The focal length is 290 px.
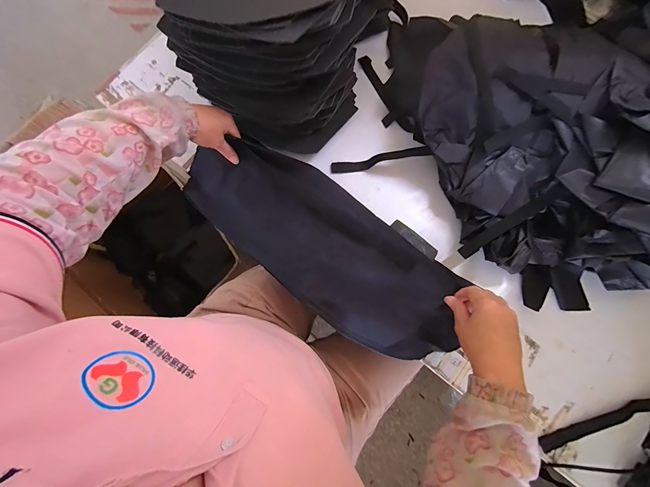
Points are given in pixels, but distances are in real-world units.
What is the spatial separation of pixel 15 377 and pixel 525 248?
24.71 inches

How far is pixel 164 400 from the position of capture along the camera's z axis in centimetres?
22.0

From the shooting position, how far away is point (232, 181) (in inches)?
21.19

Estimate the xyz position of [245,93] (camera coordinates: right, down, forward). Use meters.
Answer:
(-0.132, -0.249, 0.475)

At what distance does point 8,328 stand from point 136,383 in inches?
3.55

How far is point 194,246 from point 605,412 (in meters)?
1.25

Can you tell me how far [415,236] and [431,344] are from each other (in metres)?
0.18

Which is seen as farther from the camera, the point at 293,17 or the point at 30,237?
the point at 293,17

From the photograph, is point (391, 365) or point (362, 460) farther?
point (362, 460)

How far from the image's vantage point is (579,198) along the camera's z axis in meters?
0.45

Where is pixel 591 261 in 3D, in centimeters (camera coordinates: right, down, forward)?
(43.7, 2.9, 47.0)

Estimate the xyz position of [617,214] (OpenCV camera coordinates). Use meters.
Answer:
(0.428, -0.042, 0.419)

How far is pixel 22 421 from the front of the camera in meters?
0.16

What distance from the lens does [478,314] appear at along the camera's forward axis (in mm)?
371

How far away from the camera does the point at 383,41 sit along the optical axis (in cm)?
61.1

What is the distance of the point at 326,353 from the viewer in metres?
0.56

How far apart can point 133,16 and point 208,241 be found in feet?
4.43

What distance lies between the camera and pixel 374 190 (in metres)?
0.56

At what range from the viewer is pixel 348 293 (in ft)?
1.63

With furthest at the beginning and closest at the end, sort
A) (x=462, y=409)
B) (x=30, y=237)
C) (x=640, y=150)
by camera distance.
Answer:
(x=640, y=150) → (x=462, y=409) → (x=30, y=237)

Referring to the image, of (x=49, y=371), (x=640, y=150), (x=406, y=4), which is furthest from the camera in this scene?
(x=406, y=4)

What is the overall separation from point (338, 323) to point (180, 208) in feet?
3.27

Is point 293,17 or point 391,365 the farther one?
point 391,365
